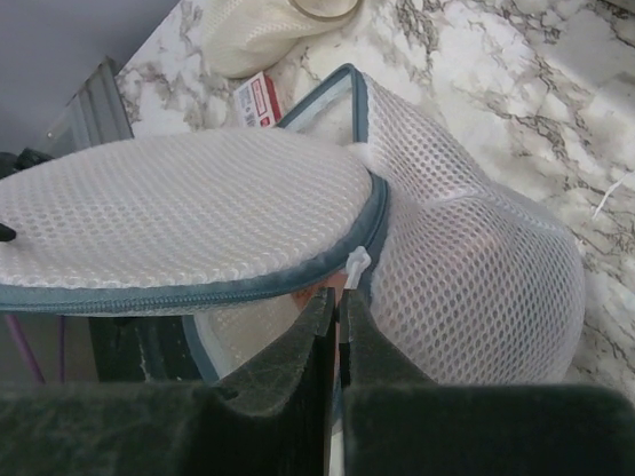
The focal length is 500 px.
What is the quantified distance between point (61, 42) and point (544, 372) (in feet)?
2.277

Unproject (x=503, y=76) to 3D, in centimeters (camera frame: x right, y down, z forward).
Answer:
(12.6, -11.0, 32.5)

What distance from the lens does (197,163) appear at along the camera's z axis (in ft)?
0.678

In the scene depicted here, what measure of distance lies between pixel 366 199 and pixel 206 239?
0.054 metres

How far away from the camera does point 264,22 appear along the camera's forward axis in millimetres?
439

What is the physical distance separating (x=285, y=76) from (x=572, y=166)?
0.276 metres

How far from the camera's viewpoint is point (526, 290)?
179 mm

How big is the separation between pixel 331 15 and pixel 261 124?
0.111 metres

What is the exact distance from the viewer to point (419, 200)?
176mm

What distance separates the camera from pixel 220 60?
494 millimetres

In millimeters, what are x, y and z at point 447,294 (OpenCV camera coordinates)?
(44, 19, 164)

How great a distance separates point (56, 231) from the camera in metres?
0.170

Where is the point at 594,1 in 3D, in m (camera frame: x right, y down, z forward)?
(0.177, -0.152, 0.300)

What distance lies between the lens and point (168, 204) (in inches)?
7.14

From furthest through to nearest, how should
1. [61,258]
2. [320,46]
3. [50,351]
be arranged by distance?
1. [50,351]
2. [320,46]
3. [61,258]

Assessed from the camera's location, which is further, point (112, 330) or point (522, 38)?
point (112, 330)

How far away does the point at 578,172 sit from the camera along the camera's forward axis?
0.911ft

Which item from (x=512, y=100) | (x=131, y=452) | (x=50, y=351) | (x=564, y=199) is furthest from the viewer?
(x=50, y=351)

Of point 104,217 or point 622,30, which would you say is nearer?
point 104,217

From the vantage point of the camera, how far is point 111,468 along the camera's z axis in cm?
3.2

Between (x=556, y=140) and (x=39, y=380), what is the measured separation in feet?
1.806

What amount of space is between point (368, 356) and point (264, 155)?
0.429ft

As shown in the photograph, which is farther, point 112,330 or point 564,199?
point 112,330
